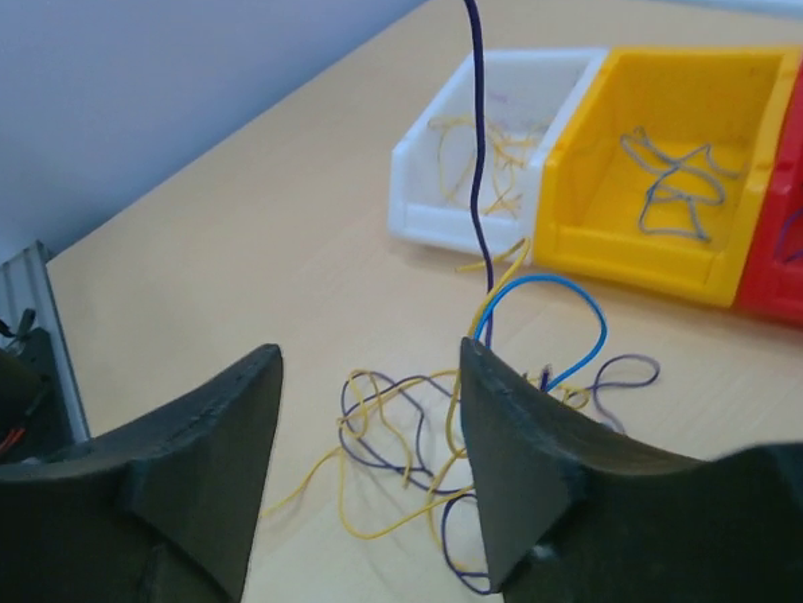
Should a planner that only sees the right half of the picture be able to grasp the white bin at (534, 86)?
yes

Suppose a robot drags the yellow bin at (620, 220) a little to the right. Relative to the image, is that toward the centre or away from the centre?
away from the centre

